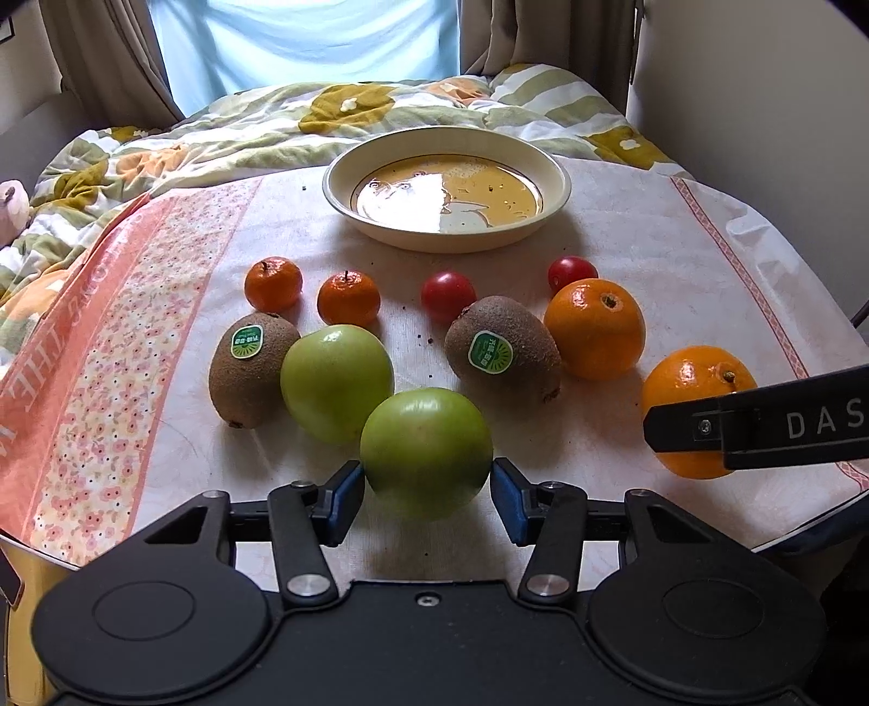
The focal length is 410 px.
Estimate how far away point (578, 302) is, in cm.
19.8
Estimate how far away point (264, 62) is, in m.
1.102
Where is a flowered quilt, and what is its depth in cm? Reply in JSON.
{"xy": [325, 119], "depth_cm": 84.7}
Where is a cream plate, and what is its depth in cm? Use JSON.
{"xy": [554, 181], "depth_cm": 30.0}
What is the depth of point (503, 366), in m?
0.186
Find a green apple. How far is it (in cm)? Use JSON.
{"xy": [427, 452], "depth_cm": 12.8}
